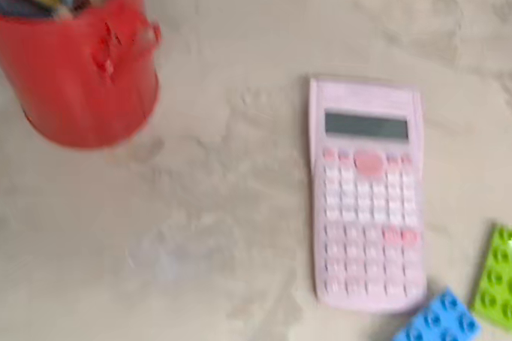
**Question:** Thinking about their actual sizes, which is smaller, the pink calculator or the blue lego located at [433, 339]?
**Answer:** The blue lego

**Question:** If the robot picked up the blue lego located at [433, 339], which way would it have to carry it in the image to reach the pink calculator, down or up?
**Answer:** Up

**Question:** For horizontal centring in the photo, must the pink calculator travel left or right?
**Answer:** Left

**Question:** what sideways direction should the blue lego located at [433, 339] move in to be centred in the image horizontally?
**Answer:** Left

